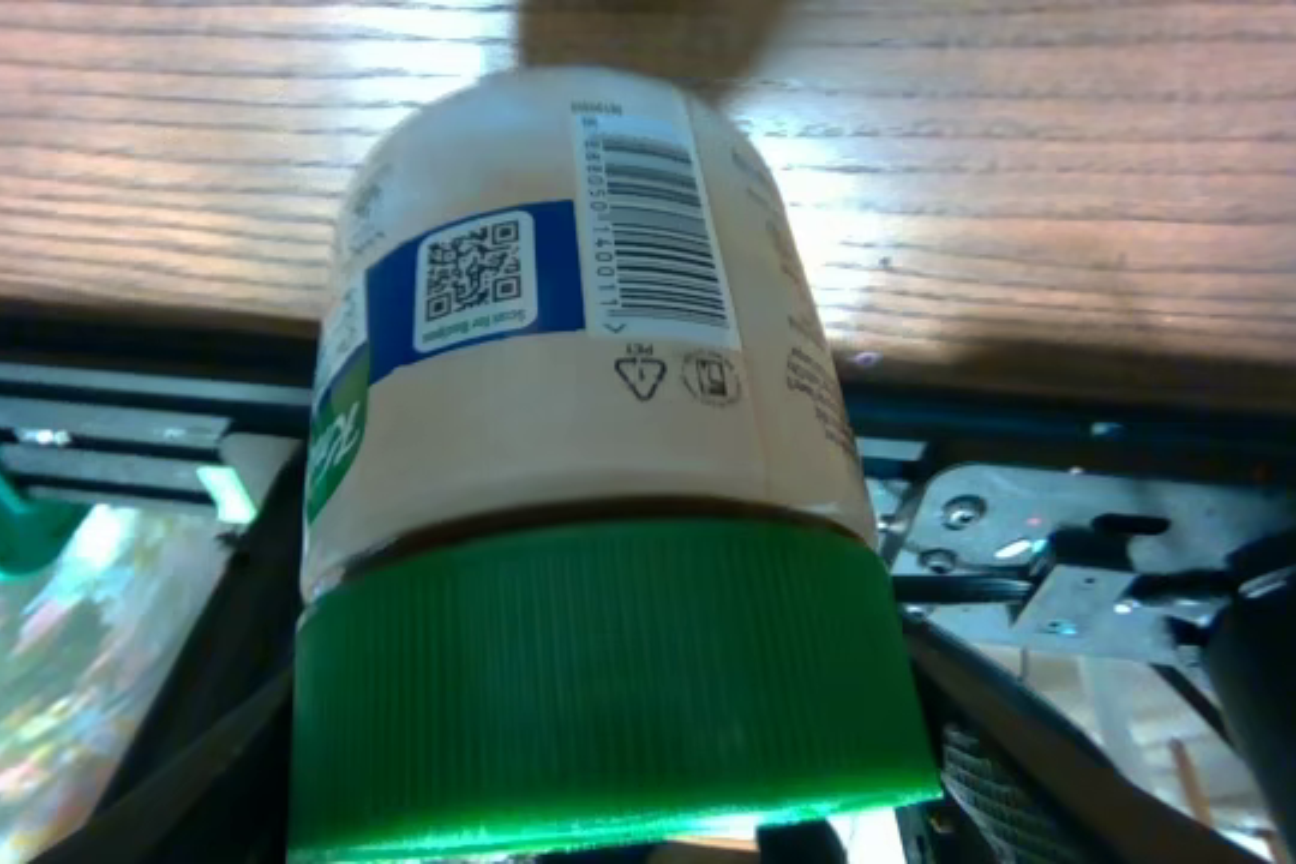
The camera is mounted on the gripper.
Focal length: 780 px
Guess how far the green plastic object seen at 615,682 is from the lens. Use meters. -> About 0.064m.
